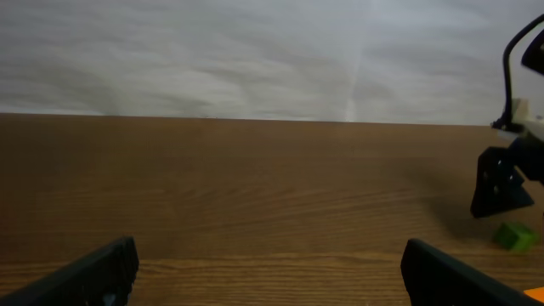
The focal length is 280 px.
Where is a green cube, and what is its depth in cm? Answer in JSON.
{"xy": [516, 235], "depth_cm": 33.5}
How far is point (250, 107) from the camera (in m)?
0.634
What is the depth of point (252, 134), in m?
0.574
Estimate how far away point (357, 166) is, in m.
0.493
